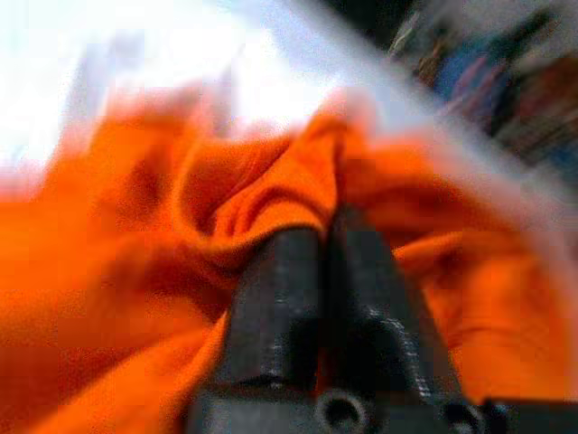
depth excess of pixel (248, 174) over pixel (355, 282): 29 mm
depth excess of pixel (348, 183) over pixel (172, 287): 22 mm
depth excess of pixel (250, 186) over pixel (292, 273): 24 mm
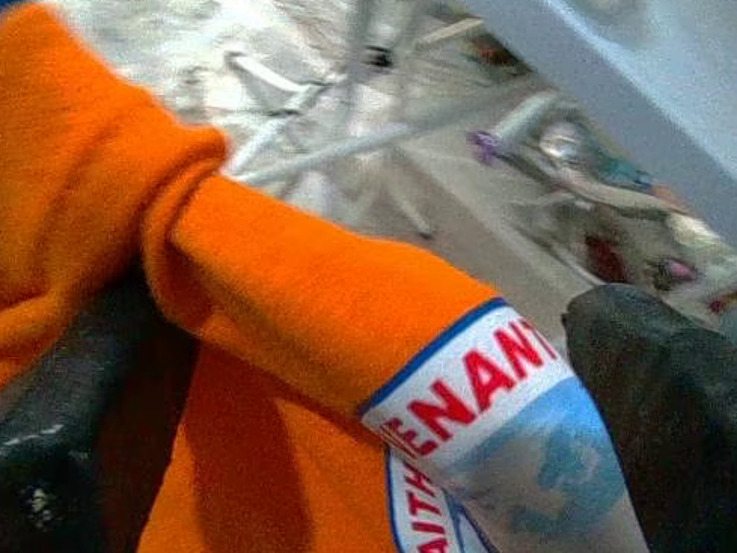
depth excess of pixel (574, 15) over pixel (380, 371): 367 mm
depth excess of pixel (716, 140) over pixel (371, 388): 408 mm
